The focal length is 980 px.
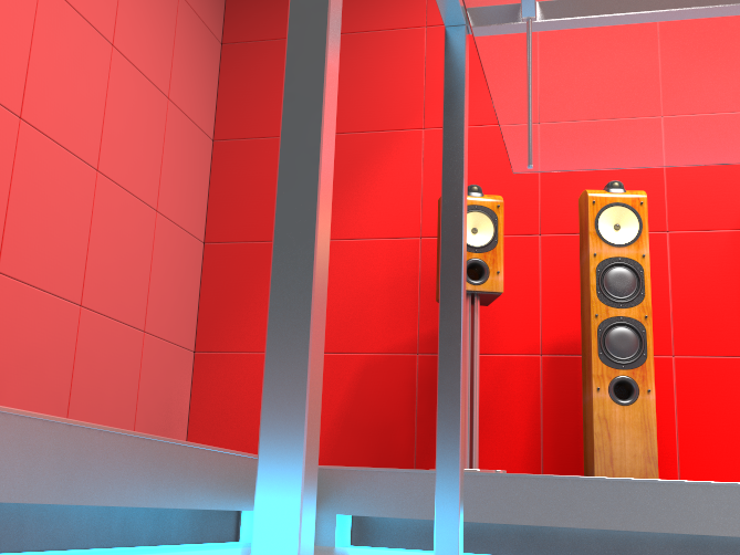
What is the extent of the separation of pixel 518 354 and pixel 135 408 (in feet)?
5.02

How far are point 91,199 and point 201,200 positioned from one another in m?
1.00

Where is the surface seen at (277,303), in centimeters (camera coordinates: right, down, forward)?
(-5, 1, 51)

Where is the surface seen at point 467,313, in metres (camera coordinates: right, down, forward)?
(0.35, 0.13, 3.56)

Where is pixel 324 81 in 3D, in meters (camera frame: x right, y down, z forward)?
(-0.02, -0.11, 0.53)

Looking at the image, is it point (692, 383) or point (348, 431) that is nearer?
point (692, 383)

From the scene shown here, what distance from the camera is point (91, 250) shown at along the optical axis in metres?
3.45

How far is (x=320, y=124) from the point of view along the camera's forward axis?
53 centimetres

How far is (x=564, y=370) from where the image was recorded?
12.9 feet

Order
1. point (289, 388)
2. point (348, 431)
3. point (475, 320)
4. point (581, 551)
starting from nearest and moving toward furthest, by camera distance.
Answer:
point (289, 388), point (581, 551), point (475, 320), point (348, 431)

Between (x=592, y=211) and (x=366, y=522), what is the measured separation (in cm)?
133

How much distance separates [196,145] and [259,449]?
4.00 metres

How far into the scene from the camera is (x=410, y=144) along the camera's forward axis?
432cm

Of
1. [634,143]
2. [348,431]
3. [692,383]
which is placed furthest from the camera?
[348,431]

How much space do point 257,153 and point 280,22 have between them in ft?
2.18

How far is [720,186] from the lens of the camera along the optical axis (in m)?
3.97

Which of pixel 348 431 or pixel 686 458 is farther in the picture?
pixel 348 431

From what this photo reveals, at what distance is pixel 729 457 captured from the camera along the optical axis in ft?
12.3

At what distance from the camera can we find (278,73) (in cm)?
456

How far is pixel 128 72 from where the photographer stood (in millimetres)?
3735

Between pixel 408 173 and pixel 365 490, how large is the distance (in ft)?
5.18

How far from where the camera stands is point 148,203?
390 centimetres

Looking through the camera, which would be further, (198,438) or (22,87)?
(198,438)
